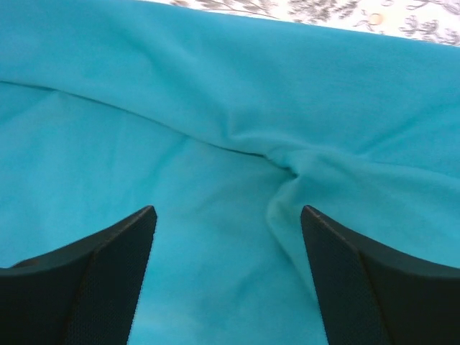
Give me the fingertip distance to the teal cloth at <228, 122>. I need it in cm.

8.8 cm.

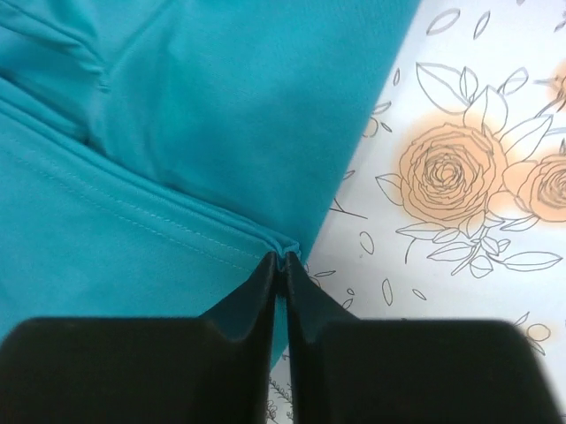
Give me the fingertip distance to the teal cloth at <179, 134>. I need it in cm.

6.8 cm.

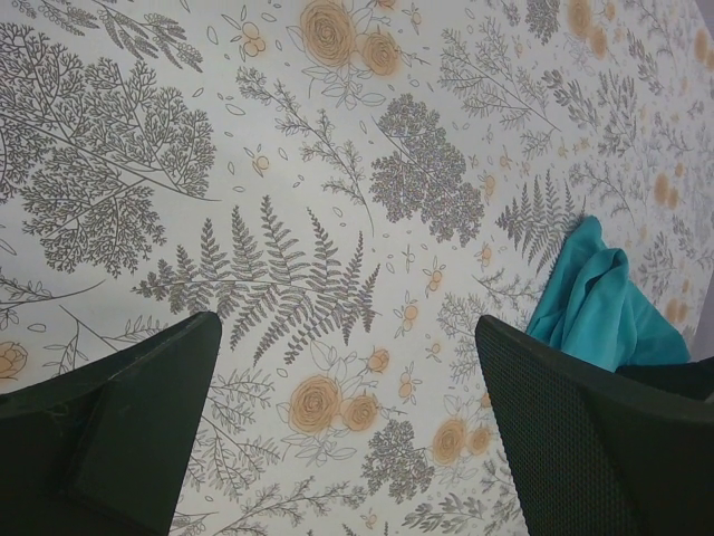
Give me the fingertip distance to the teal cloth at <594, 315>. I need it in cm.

38.6 cm.

